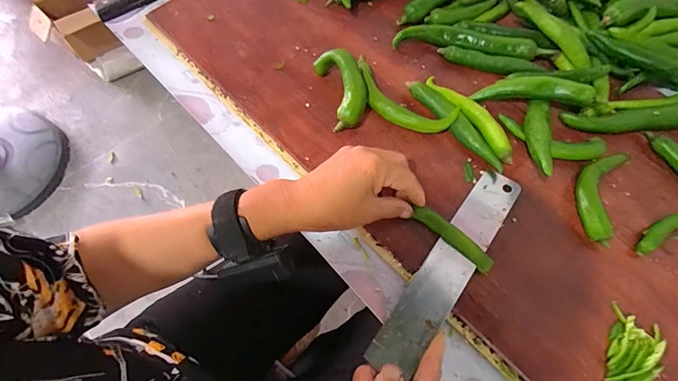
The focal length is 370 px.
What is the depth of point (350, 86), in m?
0.399
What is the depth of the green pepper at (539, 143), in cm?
38.2
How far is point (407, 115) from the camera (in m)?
0.409
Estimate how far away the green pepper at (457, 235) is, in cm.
35.9
